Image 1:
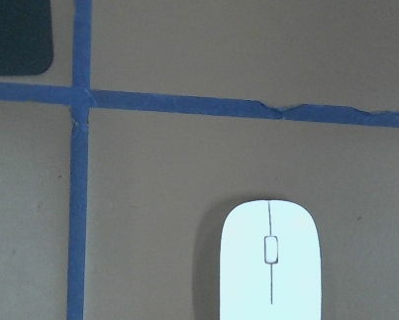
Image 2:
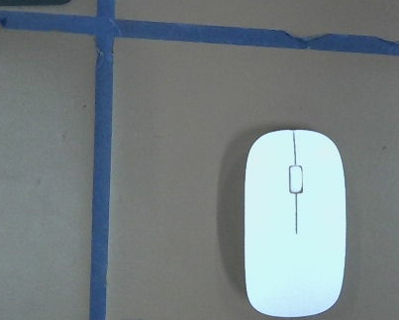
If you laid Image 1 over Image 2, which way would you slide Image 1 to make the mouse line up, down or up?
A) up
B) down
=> A
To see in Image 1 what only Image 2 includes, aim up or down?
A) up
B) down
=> B
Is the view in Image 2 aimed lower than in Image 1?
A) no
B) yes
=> B
